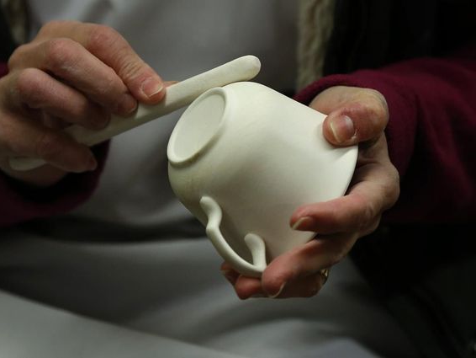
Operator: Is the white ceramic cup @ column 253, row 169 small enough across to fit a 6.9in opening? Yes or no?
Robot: yes
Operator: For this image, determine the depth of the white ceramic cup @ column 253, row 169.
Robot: 16.5in
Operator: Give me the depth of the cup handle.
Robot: 16.1in
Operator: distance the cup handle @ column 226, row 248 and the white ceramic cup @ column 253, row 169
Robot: 1.5in
